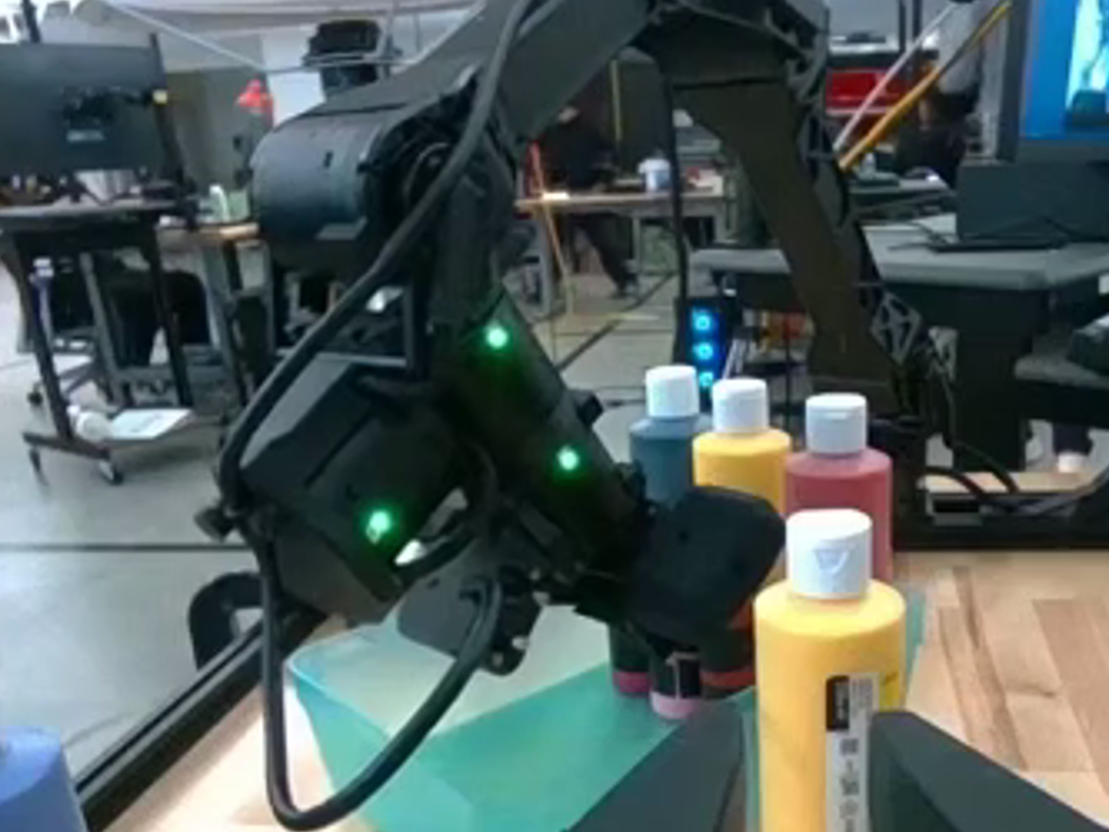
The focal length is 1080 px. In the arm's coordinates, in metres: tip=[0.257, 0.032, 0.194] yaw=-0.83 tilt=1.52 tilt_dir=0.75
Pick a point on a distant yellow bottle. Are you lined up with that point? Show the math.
Distant yellow bottle: at (824, 753)
Going straight down, the gripper lands: below the image
Error right in the image ≈ 0.020 m
Error up in the image ≈ 0.215 m
Image right, in the arm's axes = (cos(yaw), sin(yaw)) = (cos(-0.83), sin(-0.83)) = (0.675, -0.738)
Image up, in the arm's axes = (-sin(yaw), cos(yaw)) = (0.738, 0.675)
Move = error right × image right + error up × image up = 0.020 × (0.675, -0.738) + 0.215 × (0.738, 0.675) = (0.172, 0.130) m
Target = tip + move = (0.257, 0.032) + (0.172, 0.130) = (0.429, 0.162) m
Length of the move = √(0.172² + 0.130²) = 0.216 m
Lined up (within 0.02 m)? 0.216 ≥ 0.02, so no
